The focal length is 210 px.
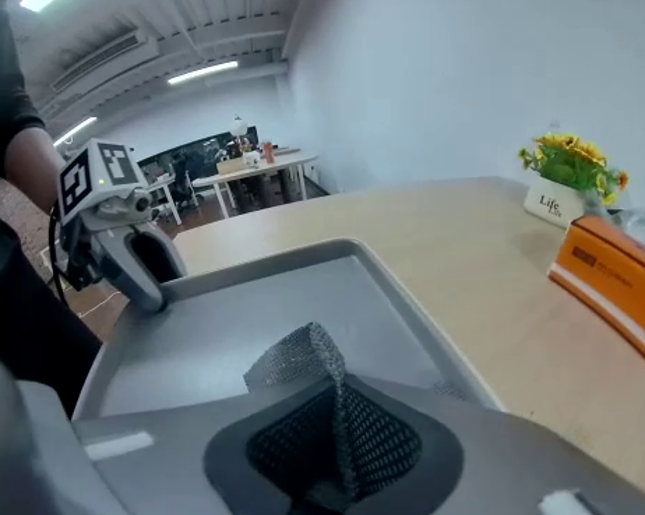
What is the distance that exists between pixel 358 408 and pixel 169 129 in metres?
5.804

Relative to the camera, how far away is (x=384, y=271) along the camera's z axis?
0.168m

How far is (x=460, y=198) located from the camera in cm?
39.4

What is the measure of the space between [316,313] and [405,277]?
10.3 cm

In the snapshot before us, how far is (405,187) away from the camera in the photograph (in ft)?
1.600

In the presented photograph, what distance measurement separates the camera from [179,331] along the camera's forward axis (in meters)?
0.165

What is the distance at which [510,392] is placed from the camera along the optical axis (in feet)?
0.289

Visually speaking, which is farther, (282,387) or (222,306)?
(222,306)

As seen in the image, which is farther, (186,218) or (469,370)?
(186,218)

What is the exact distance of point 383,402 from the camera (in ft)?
0.225

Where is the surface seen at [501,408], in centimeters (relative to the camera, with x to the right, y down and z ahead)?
(8.5, 7.2, 6.5)

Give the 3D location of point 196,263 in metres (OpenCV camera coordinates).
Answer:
(-0.189, 0.006, 0.295)

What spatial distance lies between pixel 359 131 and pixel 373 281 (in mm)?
1777

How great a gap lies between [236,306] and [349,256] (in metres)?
0.123

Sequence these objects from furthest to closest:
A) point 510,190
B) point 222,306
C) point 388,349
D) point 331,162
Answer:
point 331,162, point 510,190, point 222,306, point 388,349

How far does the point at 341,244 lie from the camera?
0.223 m

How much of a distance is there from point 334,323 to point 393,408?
8.8 centimetres

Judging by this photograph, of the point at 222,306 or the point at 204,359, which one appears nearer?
the point at 204,359

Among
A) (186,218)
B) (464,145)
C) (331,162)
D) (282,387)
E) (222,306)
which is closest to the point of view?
(282,387)

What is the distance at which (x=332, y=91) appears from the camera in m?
1.819

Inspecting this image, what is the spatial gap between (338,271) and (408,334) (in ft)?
0.309

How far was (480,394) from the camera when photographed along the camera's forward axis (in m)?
0.074

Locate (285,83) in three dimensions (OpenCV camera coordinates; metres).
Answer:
(-0.804, -3.500, 3.609)
